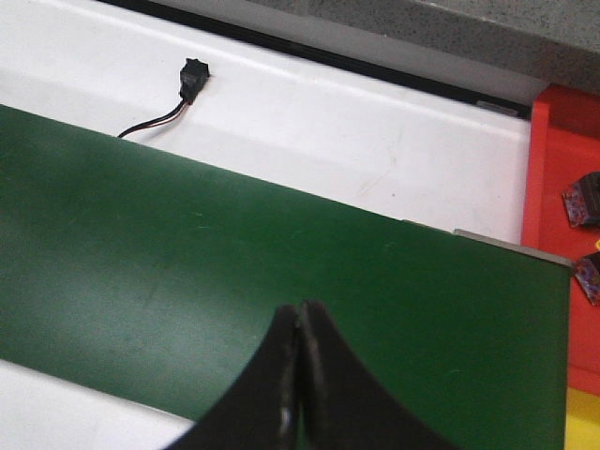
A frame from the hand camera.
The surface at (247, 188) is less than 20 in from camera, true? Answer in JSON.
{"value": true}
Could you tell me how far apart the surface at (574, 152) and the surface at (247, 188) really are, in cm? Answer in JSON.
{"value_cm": 29.7}
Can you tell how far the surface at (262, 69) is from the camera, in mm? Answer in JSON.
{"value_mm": 434}
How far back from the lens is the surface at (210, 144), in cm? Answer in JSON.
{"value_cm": 39.6}
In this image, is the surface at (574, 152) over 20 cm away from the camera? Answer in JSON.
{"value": true}
